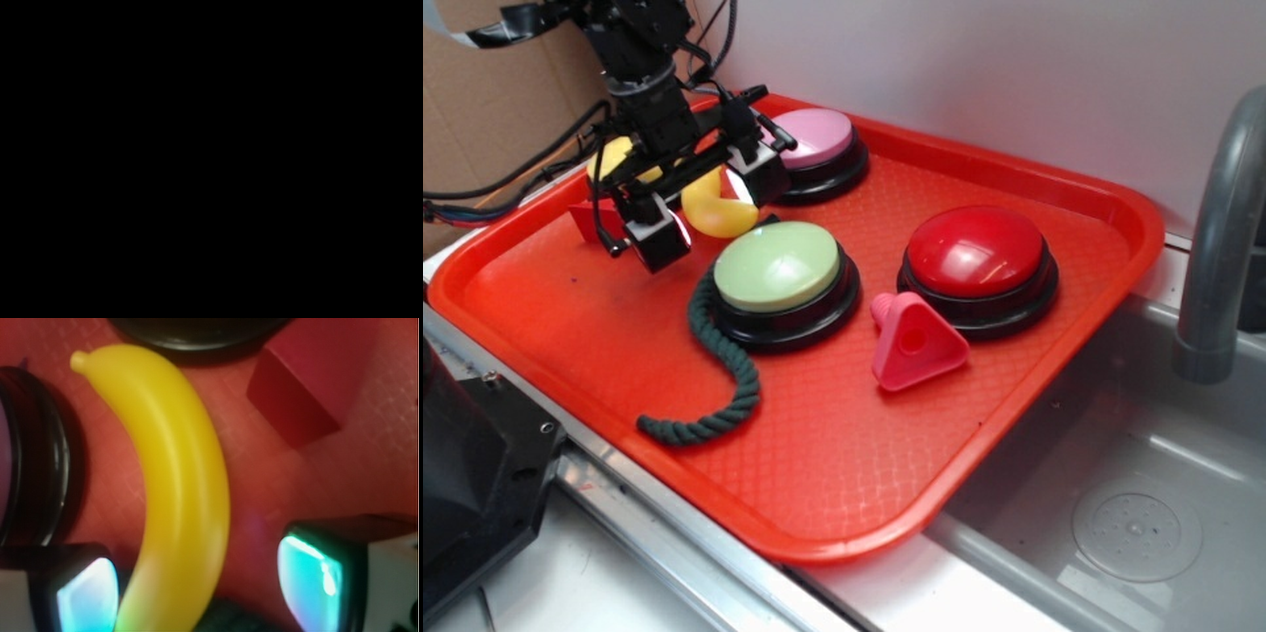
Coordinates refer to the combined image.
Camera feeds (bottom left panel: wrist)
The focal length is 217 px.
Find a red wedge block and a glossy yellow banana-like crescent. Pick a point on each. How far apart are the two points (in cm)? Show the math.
Red wedge block: pixel (297, 397), depth ≈ 5.3 cm
Glossy yellow banana-like crescent: pixel (177, 482), depth ≈ 5.5 cm
Gap in the image plane ≈ 3.7 cm
Depth gap = 5.5 − 5.3 = 0.2 cm
Distance = √(gap in the image plane² + depth gap²) = √(3.7² + 0.2²) = 3.7 cm
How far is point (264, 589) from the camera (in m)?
0.076
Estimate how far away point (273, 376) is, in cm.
5.6
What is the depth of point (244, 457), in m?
0.078
